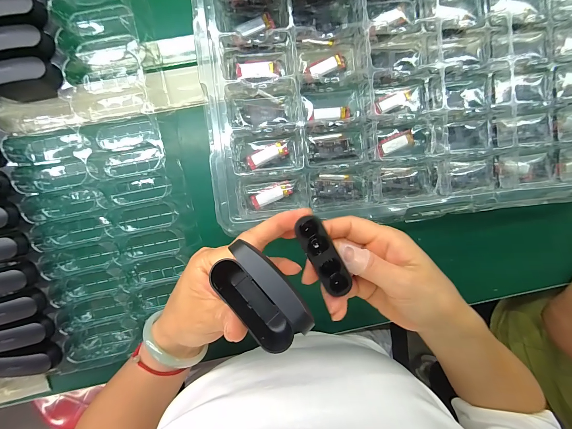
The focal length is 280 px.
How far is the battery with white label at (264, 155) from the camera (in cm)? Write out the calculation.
Endpoints: (246, 164), (287, 145)
Real size: about 4.7 cm
Apparent size = sqrt((287 - 246)^2 + (164 - 145)^2) = 45 px
Depth = focal length * real size / apparent size = 280 * 4.7 / 45 = 29.2 cm
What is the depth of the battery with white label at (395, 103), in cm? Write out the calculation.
Endpoints: (374, 107), (411, 95)
Real size: about 4.1 cm
Apparent size = sqrt((411 - 374)^2 + (107 - 95)^2) = 39 px
Depth = focal length * real size / apparent size = 280 * 4.1 / 39 = 29.4 cm
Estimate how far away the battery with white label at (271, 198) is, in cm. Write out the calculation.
Endpoints: (251, 204), (292, 186)
Real size: about 4.8 cm
Apparent size = sqrt((292 - 251)^2 + (204 - 186)^2) = 45 px
Depth = focal length * real size / apparent size = 280 * 4.8 / 45 = 29.9 cm
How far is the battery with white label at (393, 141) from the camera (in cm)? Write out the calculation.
Endpoints: (378, 150), (413, 135)
Real size: about 4.2 cm
Apparent size = sqrt((413 - 378)^2 + (150 - 135)^2) = 38 px
Depth = focal length * real size / apparent size = 280 * 4.2 / 38 = 30.9 cm
